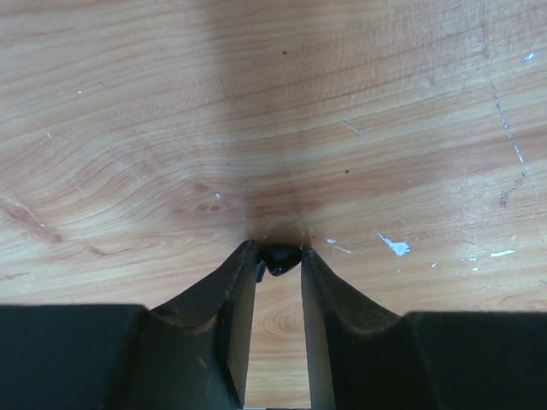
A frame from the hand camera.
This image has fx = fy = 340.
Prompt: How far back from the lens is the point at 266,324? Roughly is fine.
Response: 0.20 m

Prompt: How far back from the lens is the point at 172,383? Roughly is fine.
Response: 0.04 m

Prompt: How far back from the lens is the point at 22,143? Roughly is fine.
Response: 0.12 m

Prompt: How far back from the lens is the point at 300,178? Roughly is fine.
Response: 0.12 m

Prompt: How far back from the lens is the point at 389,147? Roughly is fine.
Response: 0.11 m

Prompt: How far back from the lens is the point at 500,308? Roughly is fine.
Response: 0.17 m

